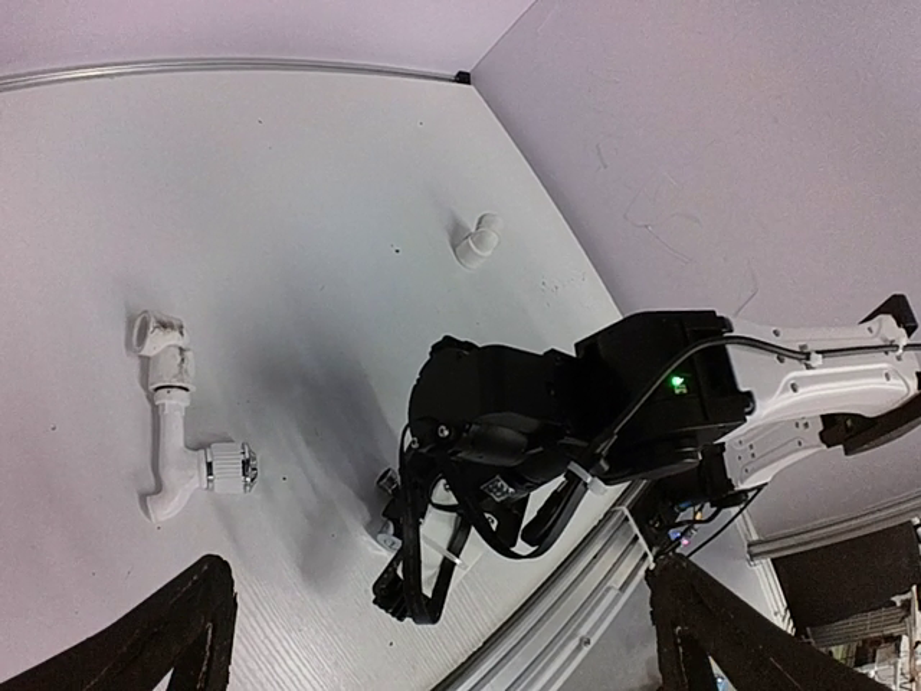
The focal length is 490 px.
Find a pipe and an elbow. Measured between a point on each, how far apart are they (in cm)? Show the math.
Pipe: at (170, 434), depth ≈ 30.9 cm
Elbow: at (478, 239), depth ≈ 58.1 cm
Gap in the image plane ≈ 30.0 cm
Depth gap = 58.1 - 30.9 = 27.2 cm
Total distance = √(gap in the image plane² + depth gap²) = √(30.0² + 27.2²) = 40.5 cm
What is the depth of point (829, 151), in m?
0.51
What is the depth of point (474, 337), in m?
0.56
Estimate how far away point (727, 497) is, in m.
0.55
